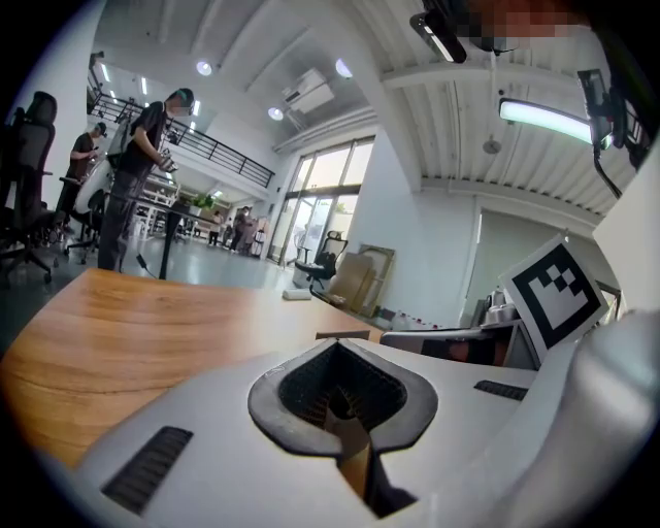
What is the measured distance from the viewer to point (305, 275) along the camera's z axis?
2.883m

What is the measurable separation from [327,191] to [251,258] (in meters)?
2.999

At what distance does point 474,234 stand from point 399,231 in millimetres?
1242

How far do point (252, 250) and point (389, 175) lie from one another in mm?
4398

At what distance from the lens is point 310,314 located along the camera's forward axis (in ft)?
2.062

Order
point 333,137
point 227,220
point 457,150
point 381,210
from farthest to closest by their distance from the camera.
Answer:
1. point 227,220
2. point 333,137
3. point 381,210
4. point 457,150

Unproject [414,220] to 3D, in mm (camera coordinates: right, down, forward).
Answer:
(1405, -744, 2490)

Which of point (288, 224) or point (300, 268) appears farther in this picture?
point (288, 224)

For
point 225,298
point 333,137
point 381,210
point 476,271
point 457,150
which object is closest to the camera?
point 225,298

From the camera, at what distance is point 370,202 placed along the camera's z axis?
9.974 feet

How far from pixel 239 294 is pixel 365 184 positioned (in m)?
3.388

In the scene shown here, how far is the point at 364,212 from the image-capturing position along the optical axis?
3.093 m

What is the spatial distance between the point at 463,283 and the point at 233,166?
7.092 meters

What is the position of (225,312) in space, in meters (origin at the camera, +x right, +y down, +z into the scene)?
(-0.322, 0.150, 0.400)

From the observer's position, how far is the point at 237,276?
2.394 meters

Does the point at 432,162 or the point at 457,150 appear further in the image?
the point at 432,162

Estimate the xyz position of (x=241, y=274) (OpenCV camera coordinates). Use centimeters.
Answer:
(-165.4, 21.8, 258.7)

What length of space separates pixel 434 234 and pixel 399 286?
102.9 centimetres

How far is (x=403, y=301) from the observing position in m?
2.350

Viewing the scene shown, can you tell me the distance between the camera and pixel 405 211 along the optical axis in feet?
8.506

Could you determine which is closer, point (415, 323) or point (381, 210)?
point (415, 323)

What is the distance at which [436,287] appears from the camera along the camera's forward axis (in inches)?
83.64

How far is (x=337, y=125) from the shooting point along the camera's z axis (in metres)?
3.683
